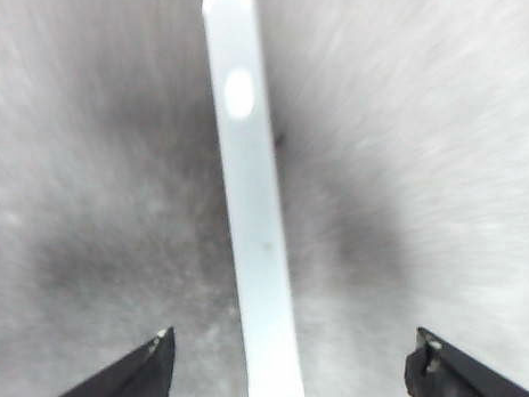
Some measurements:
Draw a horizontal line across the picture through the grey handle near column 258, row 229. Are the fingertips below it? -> Yes
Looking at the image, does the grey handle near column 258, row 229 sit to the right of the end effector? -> No
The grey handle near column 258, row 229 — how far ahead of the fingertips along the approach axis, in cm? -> 6.8
